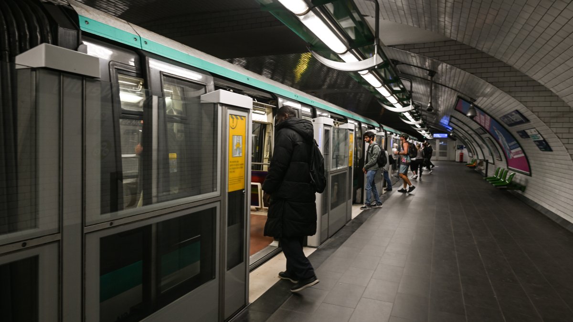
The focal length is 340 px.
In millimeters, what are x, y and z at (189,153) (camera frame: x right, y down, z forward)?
(-659, -49, 2289)

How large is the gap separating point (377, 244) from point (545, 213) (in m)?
5.01

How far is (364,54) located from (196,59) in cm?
283

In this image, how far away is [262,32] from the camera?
19.4ft

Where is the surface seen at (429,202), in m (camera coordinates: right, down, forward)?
(3.76, 1.10, 8.87)

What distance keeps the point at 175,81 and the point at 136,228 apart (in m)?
1.11

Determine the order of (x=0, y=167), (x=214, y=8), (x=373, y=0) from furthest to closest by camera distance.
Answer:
(x=214, y=8)
(x=373, y=0)
(x=0, y=167)

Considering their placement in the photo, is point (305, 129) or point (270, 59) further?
point (270, 59)

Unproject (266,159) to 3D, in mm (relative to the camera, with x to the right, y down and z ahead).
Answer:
(-369, -36, 6258)

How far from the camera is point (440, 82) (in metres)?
9.41

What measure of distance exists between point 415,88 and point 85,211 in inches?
465

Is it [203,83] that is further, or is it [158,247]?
[203,83]

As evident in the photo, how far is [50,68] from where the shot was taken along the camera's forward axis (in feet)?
4.52

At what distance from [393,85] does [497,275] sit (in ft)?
14.9

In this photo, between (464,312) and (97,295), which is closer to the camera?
(97,295)

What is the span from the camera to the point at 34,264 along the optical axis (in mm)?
1378

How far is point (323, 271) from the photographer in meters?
3.88

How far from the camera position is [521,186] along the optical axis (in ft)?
31.5

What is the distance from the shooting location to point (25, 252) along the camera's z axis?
1337 mm

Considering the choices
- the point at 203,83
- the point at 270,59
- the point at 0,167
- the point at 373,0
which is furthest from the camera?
the point at 270,59

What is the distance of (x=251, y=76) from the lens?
366 centimetres

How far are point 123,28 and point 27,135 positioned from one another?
1105mm

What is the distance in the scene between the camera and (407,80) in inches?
422
